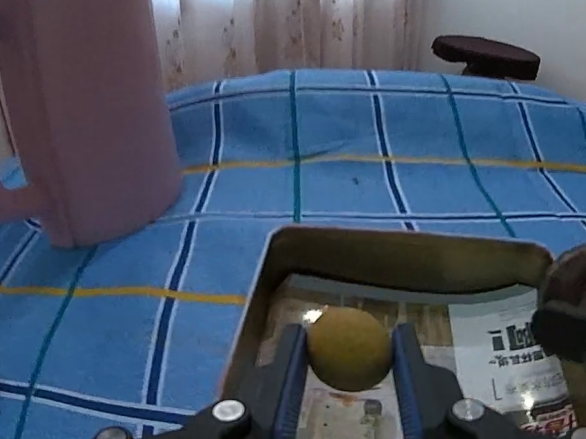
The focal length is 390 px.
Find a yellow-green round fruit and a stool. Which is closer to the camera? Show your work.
Yellow-green round fruit: pixel (351, 349), depth ≈ 10.8 cm
Stool: pixel (483, 56), depth ≈ 177.8 cm
Comparison: 10.8 < 177.8
Closer to the camera: yellow-green round fruit
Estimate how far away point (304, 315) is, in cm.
20.6
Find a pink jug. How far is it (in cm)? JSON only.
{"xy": [69, 13], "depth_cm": 16.5}
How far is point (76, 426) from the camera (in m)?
0.139
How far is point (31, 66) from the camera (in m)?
0.167
